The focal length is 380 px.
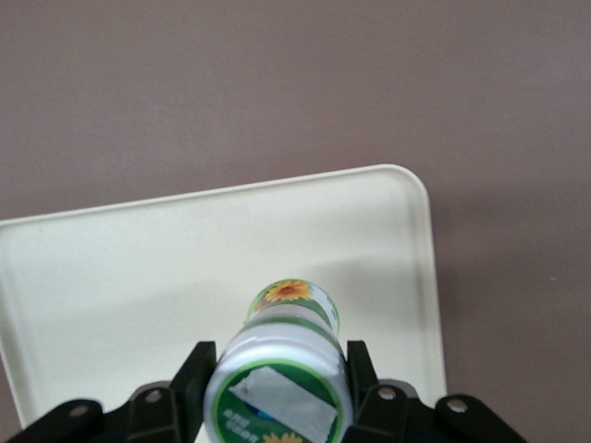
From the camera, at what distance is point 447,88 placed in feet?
0.993

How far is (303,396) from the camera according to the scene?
12.8 cm

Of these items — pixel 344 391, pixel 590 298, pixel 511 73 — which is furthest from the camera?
pixel 590 298

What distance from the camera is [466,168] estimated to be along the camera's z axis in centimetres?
31.1

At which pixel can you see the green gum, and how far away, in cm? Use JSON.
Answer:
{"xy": [280, 385], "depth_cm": 12.8}

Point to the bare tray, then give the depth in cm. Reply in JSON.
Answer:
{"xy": [135, 273], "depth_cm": 33.4}

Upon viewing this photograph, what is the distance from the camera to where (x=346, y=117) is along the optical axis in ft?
1.016

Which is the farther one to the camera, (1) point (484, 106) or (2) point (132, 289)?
(2) point (132, 289)

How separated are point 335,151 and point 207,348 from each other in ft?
0.702

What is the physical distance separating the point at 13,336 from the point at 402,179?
1.212 feet

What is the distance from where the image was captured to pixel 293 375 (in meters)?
0.128

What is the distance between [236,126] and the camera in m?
0.315

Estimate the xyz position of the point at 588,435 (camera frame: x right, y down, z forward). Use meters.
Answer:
(0.270, 0.198, 0.339)

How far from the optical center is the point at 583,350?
0.328m

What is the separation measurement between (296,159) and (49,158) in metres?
0.210

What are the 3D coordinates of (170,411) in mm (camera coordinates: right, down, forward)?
(-33, 50, 100)

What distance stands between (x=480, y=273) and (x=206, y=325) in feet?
0.800

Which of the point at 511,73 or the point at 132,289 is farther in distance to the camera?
the point at 132,289

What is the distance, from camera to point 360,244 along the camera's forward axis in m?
0.321
